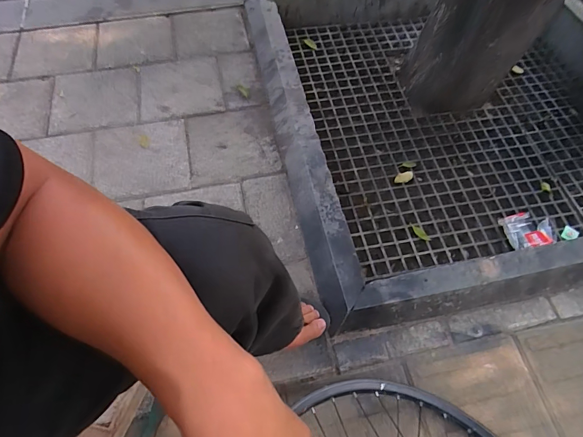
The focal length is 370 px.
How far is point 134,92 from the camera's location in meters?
1.072

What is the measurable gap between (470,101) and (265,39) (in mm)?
629

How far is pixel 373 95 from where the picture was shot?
113.3 cm

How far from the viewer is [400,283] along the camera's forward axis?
773 millimetres

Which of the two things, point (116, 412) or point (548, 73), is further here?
point (548, 73)

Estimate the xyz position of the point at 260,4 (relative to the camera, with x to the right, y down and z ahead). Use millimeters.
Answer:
(-101, -690, 1185)

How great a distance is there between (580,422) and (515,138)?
73.5 cm

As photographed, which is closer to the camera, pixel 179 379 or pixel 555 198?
pixel 179 379

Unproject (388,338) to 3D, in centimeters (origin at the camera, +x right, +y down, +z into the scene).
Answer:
(20.3, 25.2, 77.2)

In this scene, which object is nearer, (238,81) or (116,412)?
(116,412)

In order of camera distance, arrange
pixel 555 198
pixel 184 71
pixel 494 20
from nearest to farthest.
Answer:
pixel 494 20, pixel 555 198, pixel 184 71

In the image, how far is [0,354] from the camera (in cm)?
33.8

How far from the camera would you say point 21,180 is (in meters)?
0.269

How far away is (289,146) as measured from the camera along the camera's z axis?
96.3 centimetres

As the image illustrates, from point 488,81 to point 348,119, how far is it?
1.270 ft

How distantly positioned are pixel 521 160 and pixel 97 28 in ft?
4.558

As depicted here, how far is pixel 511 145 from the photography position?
1.068 meters

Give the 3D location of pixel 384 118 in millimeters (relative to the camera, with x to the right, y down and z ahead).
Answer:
(278, -298, 1092)

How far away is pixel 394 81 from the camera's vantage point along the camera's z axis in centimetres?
115.7

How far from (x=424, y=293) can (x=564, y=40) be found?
1.093 metres

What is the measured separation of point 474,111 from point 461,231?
412mm

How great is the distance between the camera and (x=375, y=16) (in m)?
1.279

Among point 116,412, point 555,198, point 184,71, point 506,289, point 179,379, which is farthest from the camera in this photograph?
point 184,71
